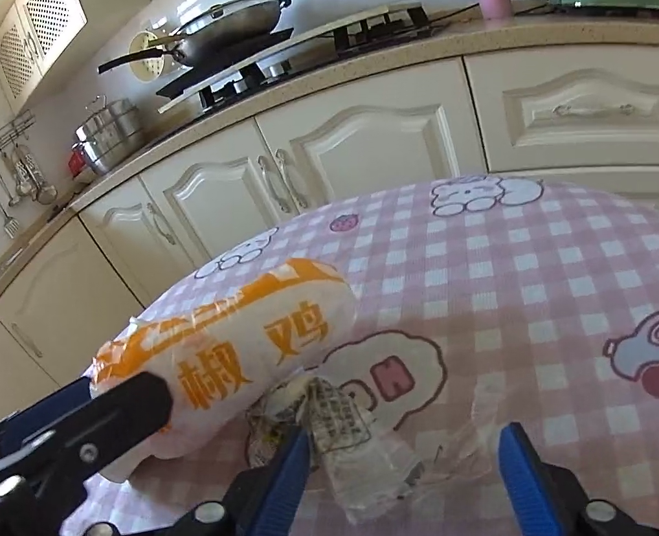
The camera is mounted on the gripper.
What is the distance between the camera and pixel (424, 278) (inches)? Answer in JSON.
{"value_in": 8.3}

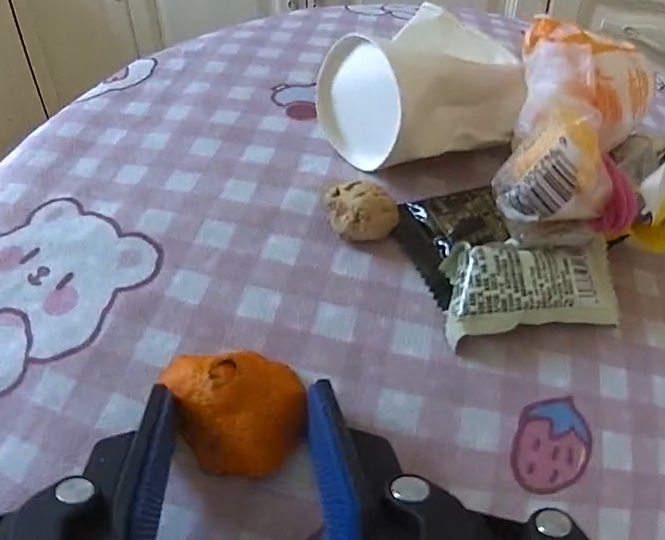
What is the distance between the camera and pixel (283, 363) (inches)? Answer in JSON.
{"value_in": 5.4}

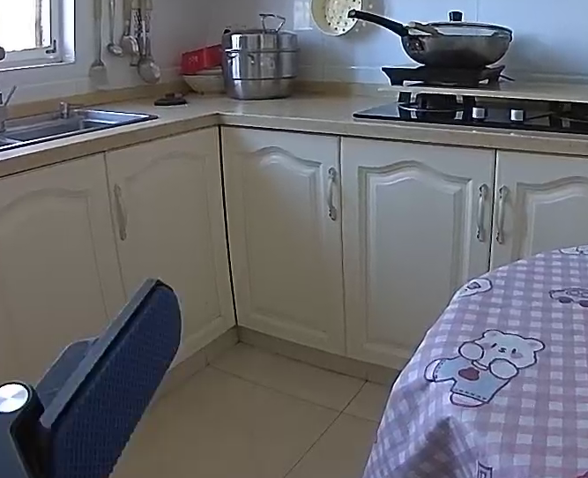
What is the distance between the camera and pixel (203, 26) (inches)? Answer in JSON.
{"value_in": 85.2}

